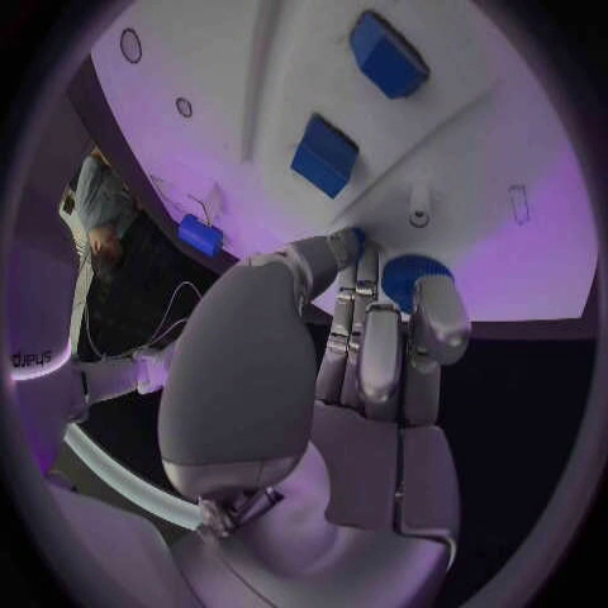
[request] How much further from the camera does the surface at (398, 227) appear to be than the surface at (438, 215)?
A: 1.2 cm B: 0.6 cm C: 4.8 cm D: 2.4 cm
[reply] D: 2.4 cm
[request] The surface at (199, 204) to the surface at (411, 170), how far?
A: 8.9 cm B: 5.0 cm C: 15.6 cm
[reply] C: 15.6 cm
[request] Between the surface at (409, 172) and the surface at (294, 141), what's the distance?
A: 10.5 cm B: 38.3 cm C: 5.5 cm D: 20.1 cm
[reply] C: 5.5 cm
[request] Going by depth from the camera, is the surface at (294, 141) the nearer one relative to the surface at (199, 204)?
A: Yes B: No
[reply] A: Yes
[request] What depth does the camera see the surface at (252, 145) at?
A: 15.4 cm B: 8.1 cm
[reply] B: 8.1 cm
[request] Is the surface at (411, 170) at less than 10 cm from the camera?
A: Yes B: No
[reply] A: Yes
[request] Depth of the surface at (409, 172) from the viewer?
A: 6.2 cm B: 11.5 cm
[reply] A: 6.2 cm
